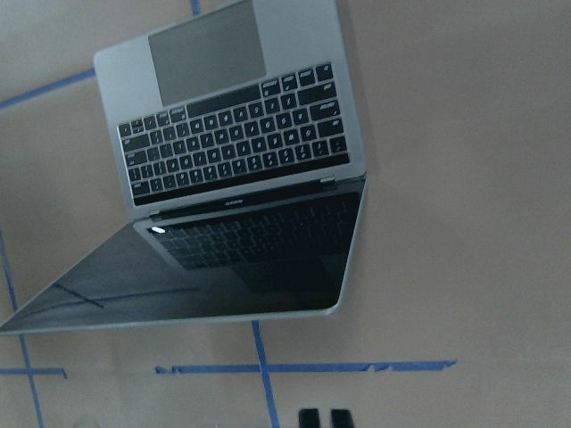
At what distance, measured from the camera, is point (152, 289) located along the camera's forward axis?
1.088 feet

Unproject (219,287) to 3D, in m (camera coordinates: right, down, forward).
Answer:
(-0.049, 0.055, 0.300)

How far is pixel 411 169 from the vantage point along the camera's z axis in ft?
1.33

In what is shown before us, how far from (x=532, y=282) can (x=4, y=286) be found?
703 mm

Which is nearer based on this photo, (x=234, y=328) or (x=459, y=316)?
(x=459, y=316)

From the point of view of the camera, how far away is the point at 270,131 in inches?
17.41

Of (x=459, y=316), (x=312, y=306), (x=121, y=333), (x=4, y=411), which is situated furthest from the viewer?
(x=4, y=411)

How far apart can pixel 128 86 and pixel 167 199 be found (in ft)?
0.47

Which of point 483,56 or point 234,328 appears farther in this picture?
point 234,328

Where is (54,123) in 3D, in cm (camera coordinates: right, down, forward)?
(-31.3, -12.1, 55.7)

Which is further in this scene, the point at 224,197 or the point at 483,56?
the point at 224,197

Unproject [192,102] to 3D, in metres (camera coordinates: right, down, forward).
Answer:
(-0.108, -0.126, 0.472)

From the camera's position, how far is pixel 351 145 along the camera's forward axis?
415 mm

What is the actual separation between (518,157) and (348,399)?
11.99 inches

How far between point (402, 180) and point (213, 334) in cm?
29.1

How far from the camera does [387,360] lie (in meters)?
0.44

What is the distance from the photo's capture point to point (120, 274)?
14.85 inches

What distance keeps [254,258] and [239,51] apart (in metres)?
0.24

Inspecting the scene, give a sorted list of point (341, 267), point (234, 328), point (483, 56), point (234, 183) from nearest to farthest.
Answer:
point (341, 267), point (483, 56), point (234, 183), point (234, 328)

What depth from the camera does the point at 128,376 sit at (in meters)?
0.56

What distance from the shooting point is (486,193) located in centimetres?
38.6

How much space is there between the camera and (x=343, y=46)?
0.41 meters

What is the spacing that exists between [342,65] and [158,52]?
8.68 inches
